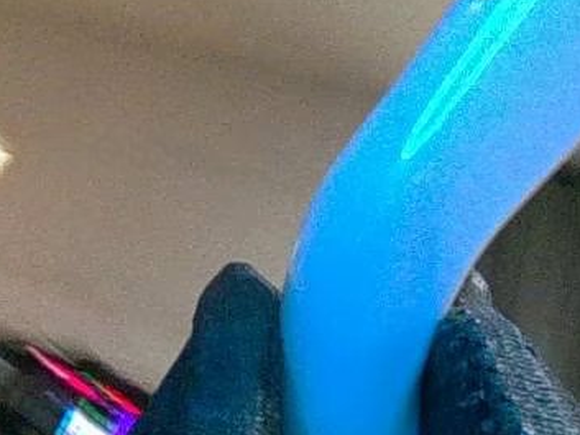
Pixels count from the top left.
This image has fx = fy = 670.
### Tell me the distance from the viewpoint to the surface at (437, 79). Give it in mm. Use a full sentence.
From where the picture was taken, the surface at (437, 79) is about 75 millimetres away.

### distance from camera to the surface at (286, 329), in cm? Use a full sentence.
The range from the camera to the surface at (286, 329) is 7.8 centimetres.

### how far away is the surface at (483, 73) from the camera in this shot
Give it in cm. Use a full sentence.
The estimated depth of the surface at (483, 73) from the camera is 7.4 centimetres.

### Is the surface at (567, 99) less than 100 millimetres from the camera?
Yes

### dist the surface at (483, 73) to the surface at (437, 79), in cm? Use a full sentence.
The surface at (483, 73) and the surface at (437, 79) sit about 0.5 centimetres from each other.

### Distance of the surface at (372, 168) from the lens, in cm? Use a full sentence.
Looking through the camera, the surface at (372, 168) is about 7.6 centimetres away.

